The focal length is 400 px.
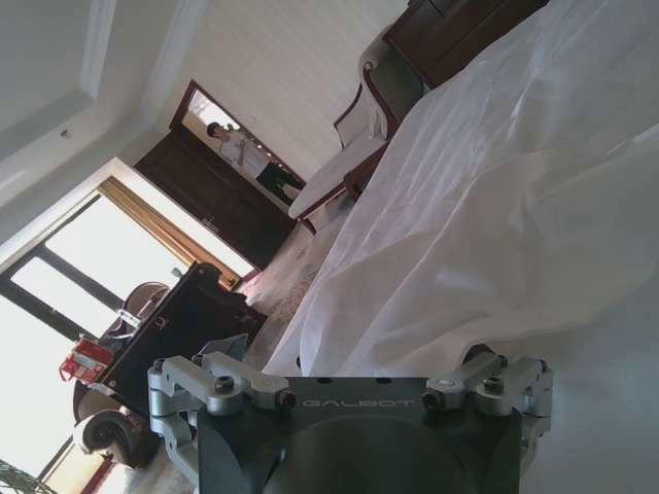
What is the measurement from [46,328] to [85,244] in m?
0.968

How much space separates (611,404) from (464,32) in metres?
2.818

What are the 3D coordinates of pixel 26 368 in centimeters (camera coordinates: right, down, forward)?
(-291.3, 115.8, 388.5)

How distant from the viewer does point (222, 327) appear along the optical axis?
3544mm

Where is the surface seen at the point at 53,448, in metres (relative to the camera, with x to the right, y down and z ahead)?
(-2.585, 1.881, 3.788)

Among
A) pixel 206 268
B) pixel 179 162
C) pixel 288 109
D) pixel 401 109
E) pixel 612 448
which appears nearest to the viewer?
pixel 612 448

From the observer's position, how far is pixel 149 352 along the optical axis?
9.882 ft

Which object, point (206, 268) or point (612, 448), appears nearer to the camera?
point (612, 448)

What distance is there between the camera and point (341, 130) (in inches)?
154.14

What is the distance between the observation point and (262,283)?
4.554 metres

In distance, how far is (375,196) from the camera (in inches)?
46.42

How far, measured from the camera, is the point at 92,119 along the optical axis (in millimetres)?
3934

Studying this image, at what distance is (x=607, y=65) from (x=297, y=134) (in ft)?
12.528

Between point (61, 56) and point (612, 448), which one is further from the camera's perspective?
point (61, 56)

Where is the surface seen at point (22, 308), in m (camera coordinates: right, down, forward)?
(-3.051, 0.586, 4.014)

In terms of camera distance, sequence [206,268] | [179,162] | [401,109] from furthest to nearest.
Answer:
[179,162] > [206,268] > [401,109]

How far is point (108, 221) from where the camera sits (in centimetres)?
463.7

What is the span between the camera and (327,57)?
356.8 cm

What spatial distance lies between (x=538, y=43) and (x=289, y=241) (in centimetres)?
409.4

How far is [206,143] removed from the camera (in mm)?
5053

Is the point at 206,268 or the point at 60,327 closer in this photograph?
the point at 206,268

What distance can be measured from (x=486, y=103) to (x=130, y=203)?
4664 mm

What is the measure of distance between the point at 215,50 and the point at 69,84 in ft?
4.429
